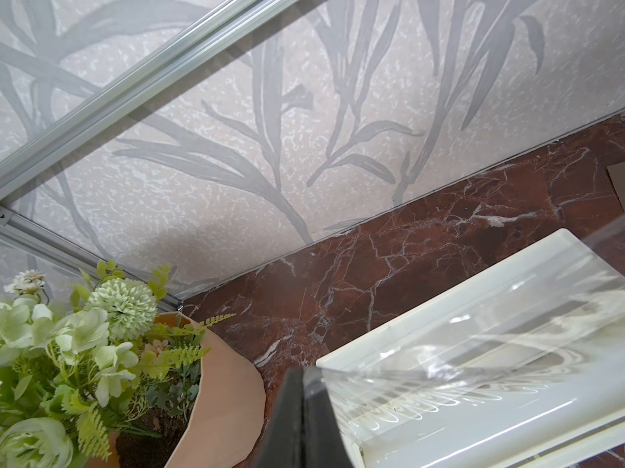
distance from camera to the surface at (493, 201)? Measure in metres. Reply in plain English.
Along the camera's viewing axis, the surface at (493, 201) is 0.461 m out.
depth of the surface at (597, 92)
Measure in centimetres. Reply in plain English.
The surface at (597, 92) appears at a camera distance of 44.8 cm.
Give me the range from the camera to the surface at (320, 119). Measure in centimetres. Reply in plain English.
The depth of the surface at (320, 119) is 40.0 cm.
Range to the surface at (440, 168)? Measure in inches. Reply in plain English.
Relative to the camera, the surface at (440, 168) sits at a depth of 19.9 in.
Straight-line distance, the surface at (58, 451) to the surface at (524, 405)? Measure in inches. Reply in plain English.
Straight-line distance, the surface at (58, 451) to the surface at (524, 405): 16.5 in.
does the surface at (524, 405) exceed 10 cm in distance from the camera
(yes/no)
yes
